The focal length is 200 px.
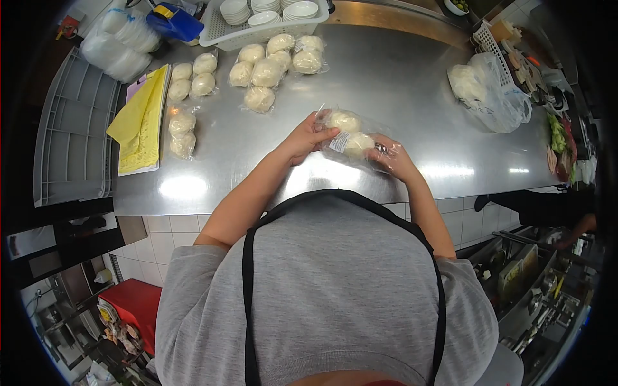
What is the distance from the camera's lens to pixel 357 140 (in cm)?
33.8

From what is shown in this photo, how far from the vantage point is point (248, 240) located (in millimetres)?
184

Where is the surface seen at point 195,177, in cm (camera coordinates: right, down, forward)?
(-27.8, -4.4, 42.7)

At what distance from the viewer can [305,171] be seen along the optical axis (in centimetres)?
90.8

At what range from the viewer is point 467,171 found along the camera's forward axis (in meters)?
0.42

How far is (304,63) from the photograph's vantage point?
1.185 ft

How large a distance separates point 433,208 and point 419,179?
6.1 cm

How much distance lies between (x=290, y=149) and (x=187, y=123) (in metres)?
0.26

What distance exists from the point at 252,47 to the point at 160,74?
0.32m

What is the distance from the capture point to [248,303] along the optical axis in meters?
0.14

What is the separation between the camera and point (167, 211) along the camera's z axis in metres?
0.44

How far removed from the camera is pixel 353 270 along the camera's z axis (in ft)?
0.55

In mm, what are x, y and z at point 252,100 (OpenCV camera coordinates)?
(-120, -204, 377)

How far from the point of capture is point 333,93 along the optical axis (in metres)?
1.14

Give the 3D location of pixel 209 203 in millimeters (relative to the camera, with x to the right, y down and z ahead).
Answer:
(-239, 18, 433)

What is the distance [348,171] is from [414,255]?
0.82m

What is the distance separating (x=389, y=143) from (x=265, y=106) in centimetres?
26.9
